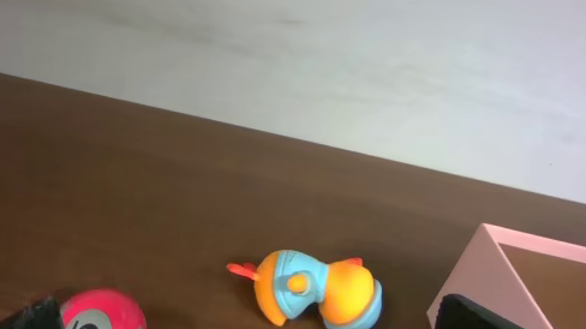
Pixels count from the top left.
Trimming one side off the image so that the container at <494, 277> stays in, which side goes, the left or right?

Left.

Which sideways direction, left or right, would not bring the gripper nearer to the duck toy at <314, 292> as the camera sees it?

Left.

A card covers exactly one half of the image, left or right. Which half must it be if the part of the container at <494, 277> is hidden?

Right.

